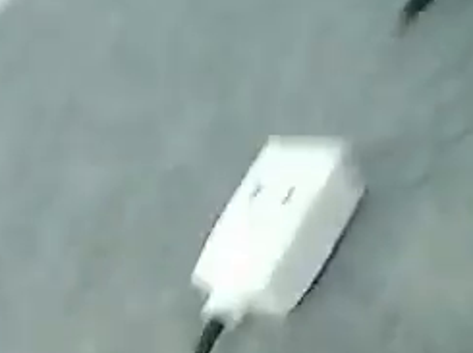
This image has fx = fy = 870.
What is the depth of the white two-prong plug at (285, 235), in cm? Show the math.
True span ≈ 3.2 cm
Endpoints: (230, 202), (324, 259)
Span in the image = sqrt((324 - 230)^2 + (259 - 202)^2) = 110 px
Distance = focal length * true span / span in the image = 870 * 3.2 / 110 = 25.3 cm
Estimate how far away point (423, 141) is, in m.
0.256
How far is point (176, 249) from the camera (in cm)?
27.8
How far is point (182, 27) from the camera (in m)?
0.334
